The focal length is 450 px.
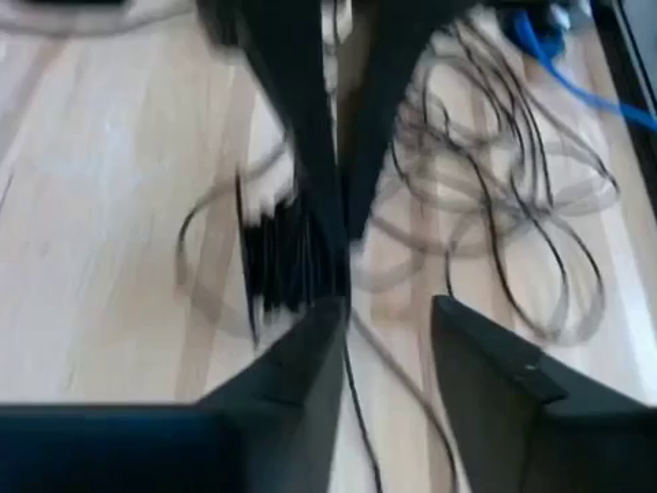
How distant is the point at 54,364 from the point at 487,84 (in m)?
0.32

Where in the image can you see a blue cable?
(597,100)

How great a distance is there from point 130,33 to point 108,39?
0.042 feet

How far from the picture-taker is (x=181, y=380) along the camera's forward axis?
19.0 cm

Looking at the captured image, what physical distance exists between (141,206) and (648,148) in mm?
367

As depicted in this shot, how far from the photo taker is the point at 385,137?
0.427 ft

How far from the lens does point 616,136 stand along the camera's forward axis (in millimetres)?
343

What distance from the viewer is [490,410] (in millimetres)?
71

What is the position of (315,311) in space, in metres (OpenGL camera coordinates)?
(-0.003, -0.013, -0.092)

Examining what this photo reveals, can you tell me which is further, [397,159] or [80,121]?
[397,159]

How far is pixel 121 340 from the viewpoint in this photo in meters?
0.19

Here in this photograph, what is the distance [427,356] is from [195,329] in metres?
0.12

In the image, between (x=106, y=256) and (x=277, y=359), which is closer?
(x=277, y=359)

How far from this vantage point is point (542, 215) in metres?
0.28

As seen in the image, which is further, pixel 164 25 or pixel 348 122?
pixel 164 25

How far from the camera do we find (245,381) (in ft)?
0.21

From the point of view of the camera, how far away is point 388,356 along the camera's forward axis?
0.718 ft

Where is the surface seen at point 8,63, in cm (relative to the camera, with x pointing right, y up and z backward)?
(-16.2, 9.3, -22.6)
